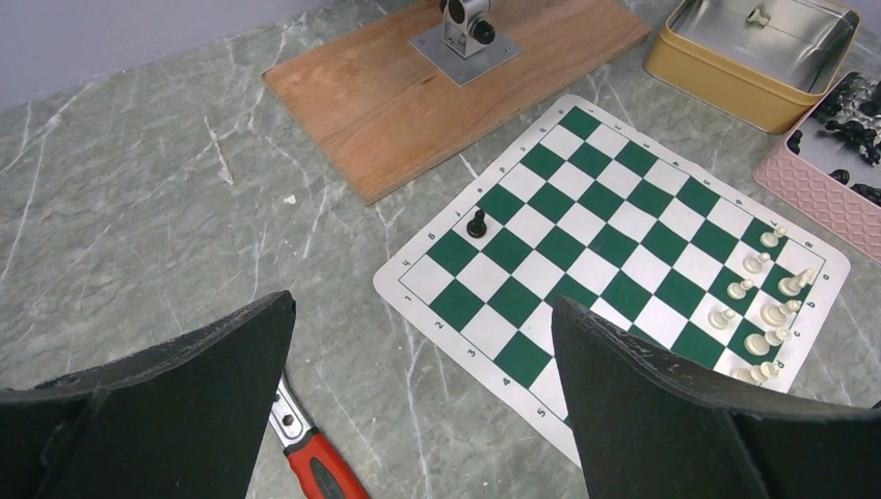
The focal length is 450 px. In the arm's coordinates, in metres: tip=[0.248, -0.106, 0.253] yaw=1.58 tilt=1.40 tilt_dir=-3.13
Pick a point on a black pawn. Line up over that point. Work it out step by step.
Black pawn: pixel (475, 226)
Going straight down, the gripper lands at: (424, 422)
Offset right in the image ≈ 0.044 m
Offset up in the image ≈ 0.177 m
Image right, in the arm's axes = (cos(yaw), sin(yaw)) = (cos(1.58), sin(1.58)) = (-0.009, 1.000)
Image up, in the arm's axes = (-sin(yaw), cos(yaw)) = (-1.000, -0.009)
Move = offset right × image right + offset up × image up = 0.044 × (-0.009, 1.000) + 0.177 × (-1.000, -0.009) = (-0.177, 0.042) m
Target = tip + move = (0.248, -0.106) + (-0.177, 0.042) = (0.071, -0.064) m
Distance to move = √((-0.177)² + 0.042²) = 0.182 m
Lined up before moving (within 0.02 m)? 0.182 ≥ 0.02, so no
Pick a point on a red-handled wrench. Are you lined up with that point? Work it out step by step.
Red-handled wrench: pixel (295, 430)
Going straight down, the gripper lands at: (424, 422)
Offset right in the image ≈ -0.100 m
Offset up in the image ≈ -0.009 m
Image right, in the arm's axes = (cos(yaw), sin(yaw)) = (cos(1.58), sin(1.58)) = (-0.009, 1.000)
Image up, in the arm's axes = (-sin(yaw), cos(yaw)) = (-1.000, -0.009)
Move = offset right × image right + offset up × image up = -0.100 × (-0.009, 1.000) + (-0.009) × (-1.000, -0.009) = (0.010, -0.100) m
Target = tip + move = (0.248, -0.106) + (0.010, -0.100) = (0.258, -0.206) m
Distance to move = √(0.010² + (-0.100)²) = 0.100 m
Lined up (within 0.02 m)? 0.100 ≥ 0.02, so no
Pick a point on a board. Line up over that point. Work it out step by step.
Board: pixel (622, 233)
Going straight down, the gripper lands at: (424, 422)
Offset right in the image ≈ 0.191 m
Offset up in the image ≈ 0.179 m
Image right, in the arm's axes = (cos(yaw), sin(yaw)) = (cos(1.58), sin(1.58)) = (-0.009, 1.000)
Image up, in the arm's axes = (-sin(yaw), cos(yaw)) = (-1.000, -0.009)
Move = offset right × image right + offset up × image up = 0.191 × (-0.009, 1.000) + 0.179 × (-1.000, -0.009) = (-0.181, 0.189) m
Target = tip + move = (0.248, -0.106) + (-0.181, 0.189) = (0.067, 0.083) m
Distance to move = √((-0.181)² + 0.189²) = 0.262 m
Lined up before moving (within 0.02 m)? 0.262 ≥ 0.02, so no
